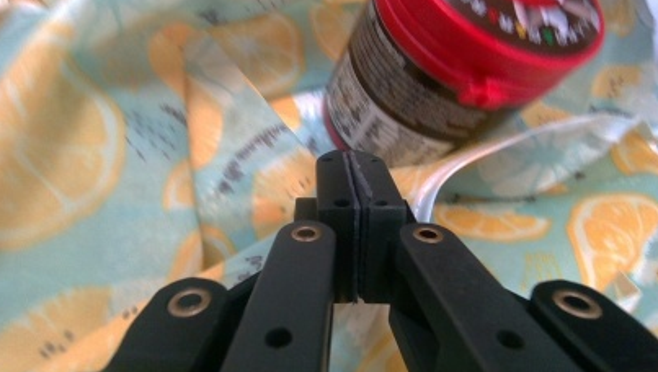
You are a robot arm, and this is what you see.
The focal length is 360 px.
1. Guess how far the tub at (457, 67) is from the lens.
About 3.5 inches
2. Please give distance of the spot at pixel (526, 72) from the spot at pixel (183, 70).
About 3.8 inches
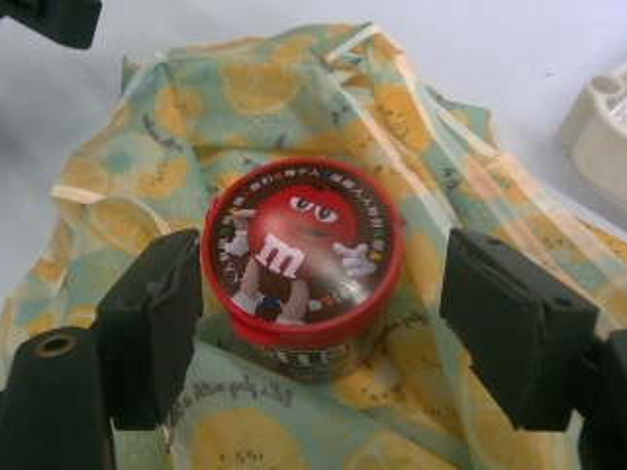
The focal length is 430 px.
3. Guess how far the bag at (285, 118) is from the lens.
About 8.7 inches
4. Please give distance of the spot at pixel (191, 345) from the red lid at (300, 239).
About 2.2 inches
